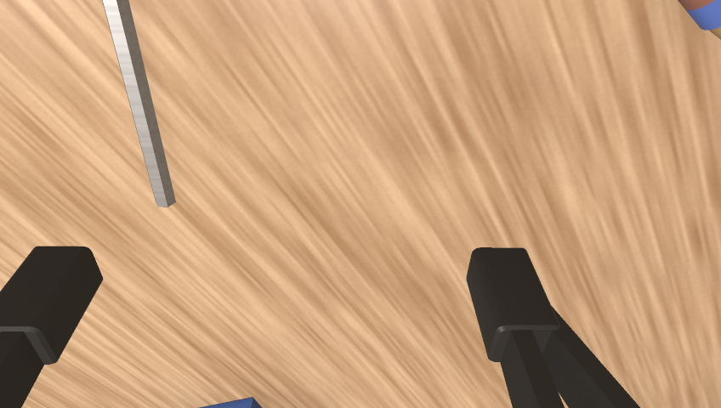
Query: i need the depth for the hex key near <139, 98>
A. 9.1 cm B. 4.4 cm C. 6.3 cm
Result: A.
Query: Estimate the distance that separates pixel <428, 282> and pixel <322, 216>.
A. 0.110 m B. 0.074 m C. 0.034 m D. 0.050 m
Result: C.
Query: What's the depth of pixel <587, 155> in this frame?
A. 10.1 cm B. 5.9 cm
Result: A.
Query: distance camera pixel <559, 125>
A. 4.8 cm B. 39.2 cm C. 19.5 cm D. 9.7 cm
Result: D.
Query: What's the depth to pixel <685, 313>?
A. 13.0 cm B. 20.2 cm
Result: A.
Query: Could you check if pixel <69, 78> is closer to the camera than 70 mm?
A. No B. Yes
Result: A.
